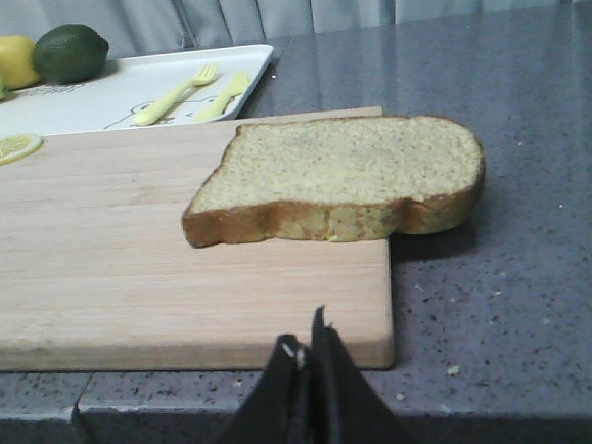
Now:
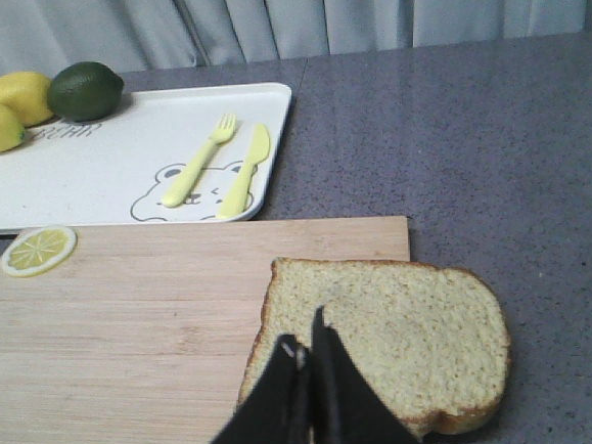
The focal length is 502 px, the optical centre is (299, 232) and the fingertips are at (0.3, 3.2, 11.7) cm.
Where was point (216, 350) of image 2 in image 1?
[172, 199]
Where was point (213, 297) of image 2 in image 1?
[175, 167]
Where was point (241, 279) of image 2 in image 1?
[207, 155]
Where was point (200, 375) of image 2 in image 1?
[153, 216]
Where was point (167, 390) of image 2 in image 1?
[114, 227]
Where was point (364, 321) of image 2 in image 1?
[329, 152]
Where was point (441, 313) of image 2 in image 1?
[411, 142]
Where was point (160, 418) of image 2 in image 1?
[102, 246]
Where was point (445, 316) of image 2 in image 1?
[414, 143]
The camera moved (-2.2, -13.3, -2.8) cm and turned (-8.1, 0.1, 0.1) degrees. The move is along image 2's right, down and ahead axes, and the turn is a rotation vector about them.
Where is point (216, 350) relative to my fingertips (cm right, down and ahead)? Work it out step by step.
Same point in image 1: (172, 199)
Lens distortion: small
Corrected for the turn = (172, 199) rotated by (8.1, -0.1, -0.1) degrees = (168, 127)
Parallax in y = 127 − 350 = -223 px
Pixels from centre = 127 − 232 = -105 px
Depth = (focal length × move down − pixels from centre × move ahead) / parallax = (502 × (-13.3) − (-105) × (-2.8)) / (-223) = (-6676.6 − 294) / (-223) = -6970.6 / (-223) = 31.3 cm
Right of the camera = (x − centre x) × depth / focal length = (216 − 299) × 31.3 / 502 = -5.2 cm
Down from the camera = (y − centre y) × depth / focal length = (350 − 232) × 31.3 / 502 = 7.4 cm
From the fingertips = (right, down, depth) − fingertips = (-5.2, 7.4, 31.3) − (0.3, 3.2, 11.7) = (-5.5, 4.2, 19.6) cm
Would closing now pinch that exact spot? no
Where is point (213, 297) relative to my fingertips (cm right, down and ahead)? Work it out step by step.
Same point in image 1: (175, 167)
Lens distortion: small
Corrected for the turn = (175, 167) rotated by (8.1, -0.1, -0.1) degrees = (170, 93)
Parallax in y = 93 − 297 = -204 px
Pixels from centre = 93 − 232 = -139 px
Depth = (focal length × move down − pixels from centre × move ahead) / parallax = (502 × (-13.3) − (-139) × (-2.8)) / (-204) = (-6676.6 − 389.2) / (-204) = -7065.8 / (-204) = 34.6 cm
Right of the camera = (x − centre x) × depth / focal length = (213 − 299) × 34.6 / 502 = -5.9 cm
Down from the camera = (y − centre y) × depth / focal length = (297 − 232) × 34.6 / 502 = 4.5 cm
From the fingertips = (right, down, depth) − fingertips = (-5.9, 4.5, 34.6) − (0.3, 3.2, 11.7) = (-6.2, 1.3, 22.9) cm
Would closing now pinch that exact spot? no
